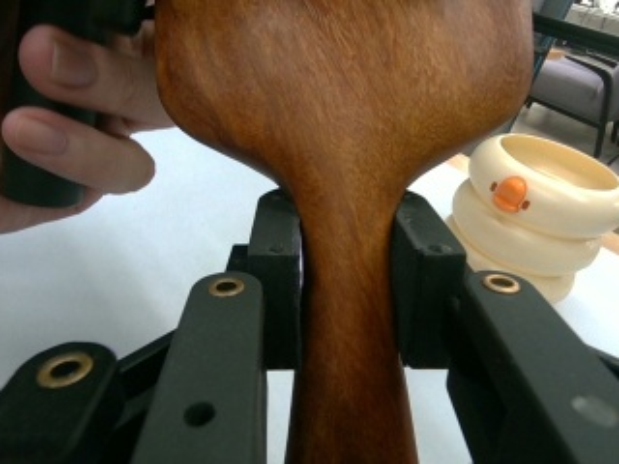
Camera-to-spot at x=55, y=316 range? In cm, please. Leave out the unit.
22.7
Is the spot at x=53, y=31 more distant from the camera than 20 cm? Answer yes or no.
no
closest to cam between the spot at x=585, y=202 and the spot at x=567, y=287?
spot at x=585, y=202
